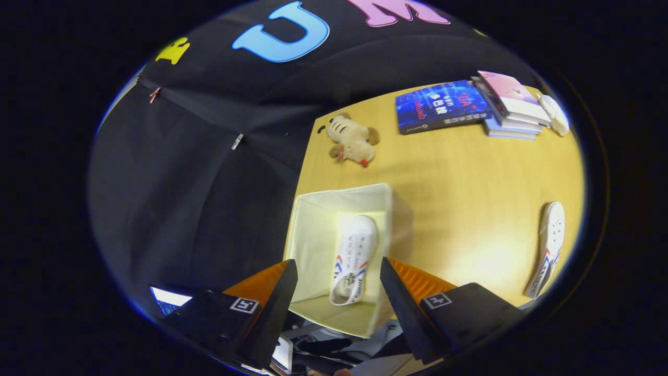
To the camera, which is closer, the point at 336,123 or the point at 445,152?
the point at 445,152

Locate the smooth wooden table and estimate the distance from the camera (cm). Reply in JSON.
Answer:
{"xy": [469, 198], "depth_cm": 28.4}

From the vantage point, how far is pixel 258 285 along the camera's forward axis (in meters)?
0.092

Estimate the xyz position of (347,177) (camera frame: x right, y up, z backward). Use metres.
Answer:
(0.026, 0.061, -0.515)

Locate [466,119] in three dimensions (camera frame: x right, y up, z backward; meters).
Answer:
(0.315, 0.212, -0.294)

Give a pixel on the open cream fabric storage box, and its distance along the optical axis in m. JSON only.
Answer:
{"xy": [313, 230], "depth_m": 0.382}

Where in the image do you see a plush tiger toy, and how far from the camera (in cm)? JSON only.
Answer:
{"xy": [352, 138], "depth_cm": 47.3}

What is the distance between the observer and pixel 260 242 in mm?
863

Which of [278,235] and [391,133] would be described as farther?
[278,235]

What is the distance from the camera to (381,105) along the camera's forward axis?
0.551 metres

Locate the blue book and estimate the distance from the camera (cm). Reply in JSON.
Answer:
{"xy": [441, 106], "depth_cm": 33.4}

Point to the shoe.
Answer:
[355, 258]

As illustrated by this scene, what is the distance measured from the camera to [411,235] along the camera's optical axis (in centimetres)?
33.0

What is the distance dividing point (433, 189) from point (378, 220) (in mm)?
156

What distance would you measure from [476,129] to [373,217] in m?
0.385

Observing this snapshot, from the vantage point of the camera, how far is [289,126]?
2.970ft

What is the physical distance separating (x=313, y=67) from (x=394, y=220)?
0.701 meters

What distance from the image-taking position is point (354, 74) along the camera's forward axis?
0.525 metres

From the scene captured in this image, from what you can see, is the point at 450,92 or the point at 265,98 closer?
the point at 450,92

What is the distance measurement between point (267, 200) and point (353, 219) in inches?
27.02

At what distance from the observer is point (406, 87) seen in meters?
0.540

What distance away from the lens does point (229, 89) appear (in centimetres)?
56.0
